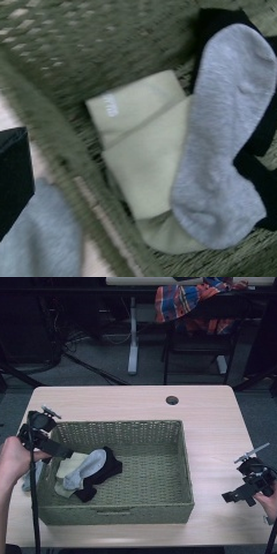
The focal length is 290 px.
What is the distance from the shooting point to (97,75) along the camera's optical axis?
0.818 ft

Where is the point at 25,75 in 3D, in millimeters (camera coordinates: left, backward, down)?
(69, -179, -38)

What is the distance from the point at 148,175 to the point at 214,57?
0.09m

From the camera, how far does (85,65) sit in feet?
0.81

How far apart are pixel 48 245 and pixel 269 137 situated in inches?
7.51

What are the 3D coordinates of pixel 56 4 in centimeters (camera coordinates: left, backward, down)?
(4.6, -16.5, -7.6)

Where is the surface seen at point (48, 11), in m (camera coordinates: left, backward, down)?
(0.051, -0.165, -0.072)

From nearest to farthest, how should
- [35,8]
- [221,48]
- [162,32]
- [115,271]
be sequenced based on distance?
[115,271] < [35,8] < [221,48] < [162,32]

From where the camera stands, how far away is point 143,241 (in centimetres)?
22.1

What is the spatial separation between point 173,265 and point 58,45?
0.620 feet

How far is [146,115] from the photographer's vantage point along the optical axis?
8.89 inches

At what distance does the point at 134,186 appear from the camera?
0.664 feet

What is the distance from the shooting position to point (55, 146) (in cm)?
14.3

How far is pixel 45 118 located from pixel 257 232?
187 mm

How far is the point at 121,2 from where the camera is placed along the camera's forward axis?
197 mm

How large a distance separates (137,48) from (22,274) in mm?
211

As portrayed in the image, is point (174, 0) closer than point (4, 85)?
No

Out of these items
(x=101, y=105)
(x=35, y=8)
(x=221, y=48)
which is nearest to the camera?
(x=35, y=8)

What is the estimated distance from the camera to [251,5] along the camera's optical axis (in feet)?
0.83

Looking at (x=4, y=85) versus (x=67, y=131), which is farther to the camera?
(x=67, y=131)

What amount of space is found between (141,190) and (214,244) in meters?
0.06

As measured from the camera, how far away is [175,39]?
0.25m

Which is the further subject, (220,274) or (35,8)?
(220,274)
